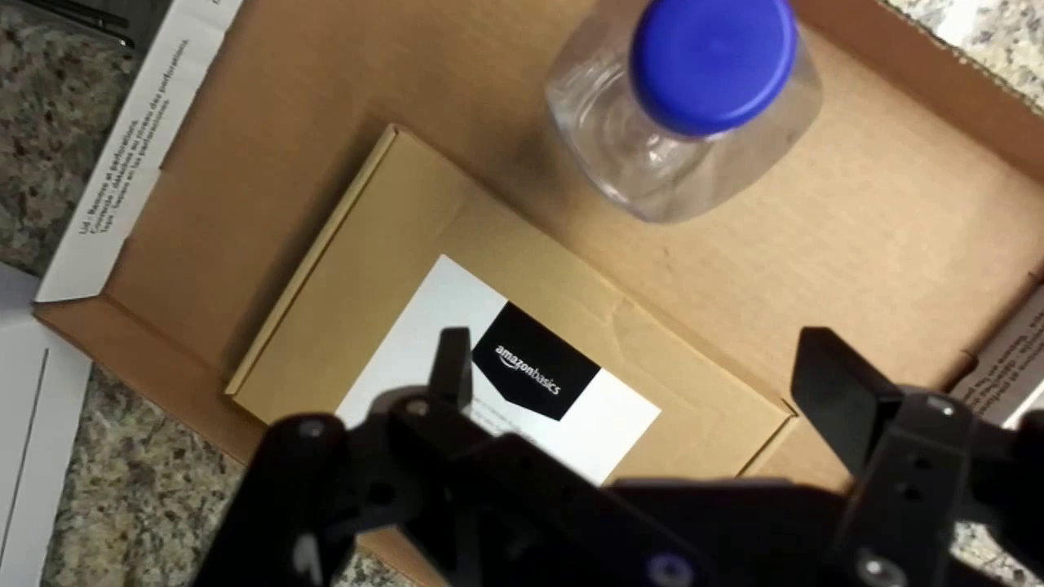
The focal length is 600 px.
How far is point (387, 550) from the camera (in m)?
0.300
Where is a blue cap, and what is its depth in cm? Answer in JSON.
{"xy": [715, 46], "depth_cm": 11.0}
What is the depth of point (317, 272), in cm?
28.9
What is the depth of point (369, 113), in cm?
29.9
